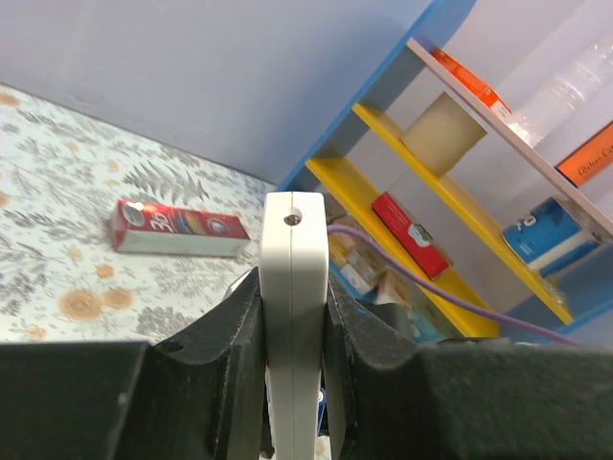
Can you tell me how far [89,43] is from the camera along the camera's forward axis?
0.570m

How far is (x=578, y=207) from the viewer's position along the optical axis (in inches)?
21.34

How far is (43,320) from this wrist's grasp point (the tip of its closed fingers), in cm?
33.2

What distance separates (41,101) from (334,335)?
0.671 metres

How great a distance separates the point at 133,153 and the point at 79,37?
0.601 feet

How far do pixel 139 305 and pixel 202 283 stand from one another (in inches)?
4.09

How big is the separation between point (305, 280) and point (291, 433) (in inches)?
3.58

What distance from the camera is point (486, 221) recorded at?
67.1 centimetres

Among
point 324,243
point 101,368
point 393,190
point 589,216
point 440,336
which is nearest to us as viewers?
point 101,368

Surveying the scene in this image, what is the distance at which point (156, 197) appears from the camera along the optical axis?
0.588 m

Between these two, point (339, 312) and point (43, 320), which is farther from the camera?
point (43, 320)

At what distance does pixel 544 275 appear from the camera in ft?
2.030

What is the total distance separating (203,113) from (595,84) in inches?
25.17

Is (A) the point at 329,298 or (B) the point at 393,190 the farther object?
(B) the point at 393,190

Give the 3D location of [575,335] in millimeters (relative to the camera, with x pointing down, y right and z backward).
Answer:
(192, 518, -696)

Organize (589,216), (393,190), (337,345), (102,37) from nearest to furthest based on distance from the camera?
(337,345), (589,216), (102,37), (393,190)

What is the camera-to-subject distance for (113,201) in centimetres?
52.4

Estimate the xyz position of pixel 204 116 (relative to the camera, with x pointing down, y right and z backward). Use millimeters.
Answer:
(-227, -184, -728)

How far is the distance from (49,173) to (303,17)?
47.7 cm

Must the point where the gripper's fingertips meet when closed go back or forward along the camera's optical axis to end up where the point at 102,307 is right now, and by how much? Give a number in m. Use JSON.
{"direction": "forward", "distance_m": 0.259}

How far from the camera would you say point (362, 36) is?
2.358 ft

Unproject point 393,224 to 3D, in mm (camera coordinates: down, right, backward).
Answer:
(-17, 179, -716)

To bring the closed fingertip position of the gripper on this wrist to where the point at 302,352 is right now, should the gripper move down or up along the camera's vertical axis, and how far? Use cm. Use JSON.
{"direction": "down", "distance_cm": 2.0}

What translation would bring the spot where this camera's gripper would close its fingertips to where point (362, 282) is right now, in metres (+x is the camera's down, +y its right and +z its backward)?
(0.079, 0.128, -0.599)

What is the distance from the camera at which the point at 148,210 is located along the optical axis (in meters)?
0.502

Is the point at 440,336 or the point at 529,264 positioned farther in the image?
the point at 440,336

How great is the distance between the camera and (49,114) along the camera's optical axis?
56.1 cm
